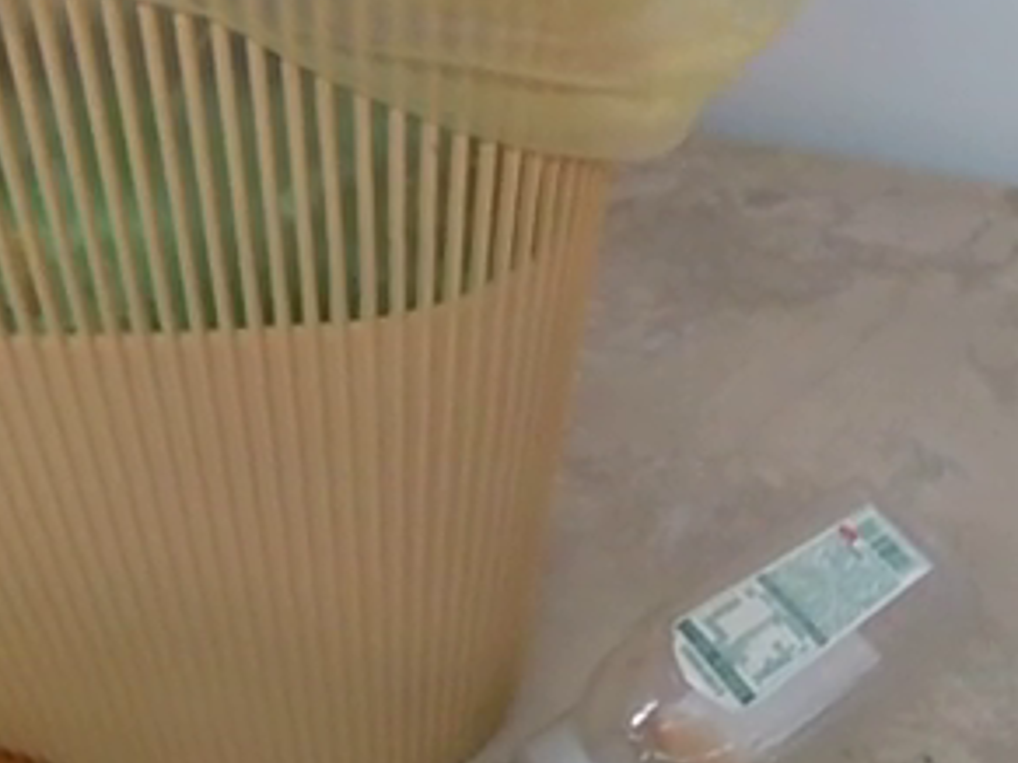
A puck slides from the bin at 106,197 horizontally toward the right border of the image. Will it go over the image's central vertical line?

yes

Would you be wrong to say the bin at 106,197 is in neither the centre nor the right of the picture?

no

